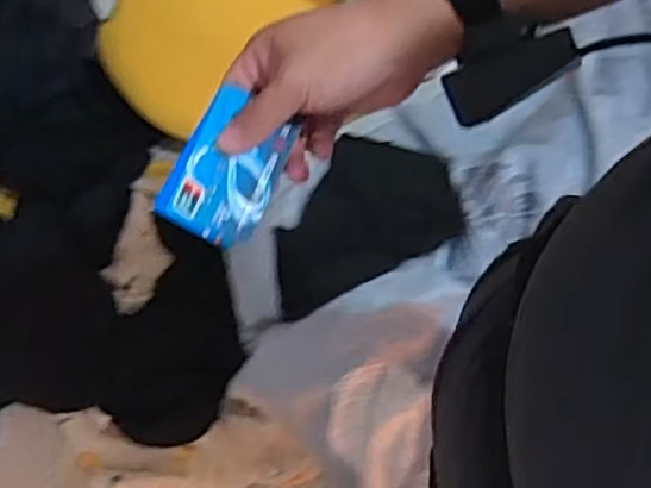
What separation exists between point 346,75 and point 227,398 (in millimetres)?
1068

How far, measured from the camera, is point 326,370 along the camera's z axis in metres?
1.243

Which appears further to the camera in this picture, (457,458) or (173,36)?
(173,36)

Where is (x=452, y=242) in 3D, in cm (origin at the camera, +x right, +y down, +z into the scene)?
(20.0, -0.2, 125.5)

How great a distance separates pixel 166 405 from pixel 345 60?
3.600ft

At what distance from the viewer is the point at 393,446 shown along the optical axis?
1188mm

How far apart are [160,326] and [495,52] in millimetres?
1117

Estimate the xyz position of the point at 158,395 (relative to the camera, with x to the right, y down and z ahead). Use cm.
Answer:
(-30.2, 27.5, 141.1)

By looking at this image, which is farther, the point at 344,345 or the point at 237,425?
the point at 237,425

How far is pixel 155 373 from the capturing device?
55.83 inches

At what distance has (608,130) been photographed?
131.8 centimetres

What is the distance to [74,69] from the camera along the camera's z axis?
140.1 cm

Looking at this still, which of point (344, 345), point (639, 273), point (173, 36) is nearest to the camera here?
point (639, 273)

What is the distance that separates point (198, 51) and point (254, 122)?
39.79 inches

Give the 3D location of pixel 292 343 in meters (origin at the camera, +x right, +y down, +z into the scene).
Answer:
(-0.054, 0.158, 1.243)

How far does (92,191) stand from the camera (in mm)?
1456

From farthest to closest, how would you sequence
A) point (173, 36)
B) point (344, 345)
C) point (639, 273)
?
point (173, 36)
point (344, 345)
point (639, 273)

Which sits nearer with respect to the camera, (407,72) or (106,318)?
(407,72)

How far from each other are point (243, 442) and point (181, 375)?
16.5 centimetres

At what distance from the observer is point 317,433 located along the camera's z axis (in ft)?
4.213

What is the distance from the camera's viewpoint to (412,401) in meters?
1.225

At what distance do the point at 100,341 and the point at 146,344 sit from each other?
0.085m

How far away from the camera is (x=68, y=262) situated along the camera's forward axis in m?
1.449
